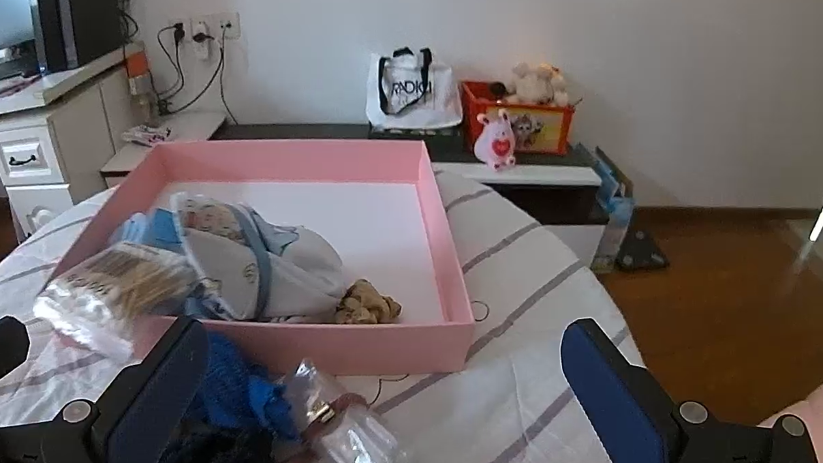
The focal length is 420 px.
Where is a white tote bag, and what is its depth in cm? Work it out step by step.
Position in the image: (412, 90)
Edge pixels: (367, 89), (458, 89)
Span in pixels = 458 - 367 = 91 px
Actual span: about 27.8 cm
Distance = focal length * actual span / span in pixels = 420 * 27.8 / 91 = 128.3 cm
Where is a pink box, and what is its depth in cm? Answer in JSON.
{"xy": [370, 198], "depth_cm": 40.3}
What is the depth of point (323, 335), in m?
0.214
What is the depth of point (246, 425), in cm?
17.3
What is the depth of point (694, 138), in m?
1.452
